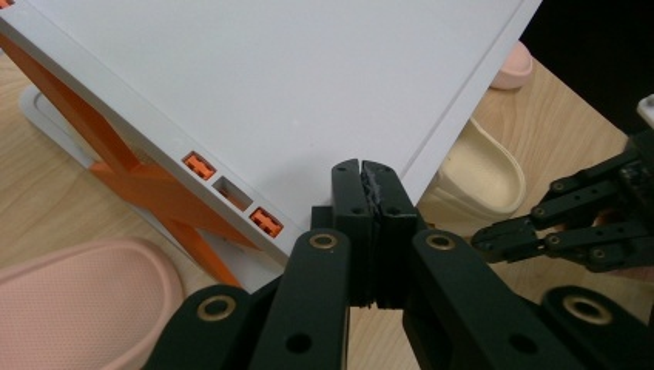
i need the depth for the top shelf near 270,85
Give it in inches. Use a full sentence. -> Measured from the camera, the top shelf near 270,85 is 5.3 in away.
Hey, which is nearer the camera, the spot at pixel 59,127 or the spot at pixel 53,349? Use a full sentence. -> Of the spot at pixel 59,127 and the spot at pixel 53,349, the camera is closer to the spot at pixel 53,349.
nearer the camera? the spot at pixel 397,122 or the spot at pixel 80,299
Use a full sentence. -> Depth-wise, of the spot at pixel 397,122 and the spot at pixel 80,299, the nearer is the spot at pixel 397,122.
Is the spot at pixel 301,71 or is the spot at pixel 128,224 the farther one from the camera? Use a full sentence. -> From the camera's viewpoint, the farther of the spot at pixel 301,71 and the spot at pixel 128,224 is the spot at pixel 128,224.
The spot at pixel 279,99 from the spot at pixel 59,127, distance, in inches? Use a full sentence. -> Measured point to point, the spot at pixel 279,99 and the spot at pixel 59,127 are 8.9 in apart.
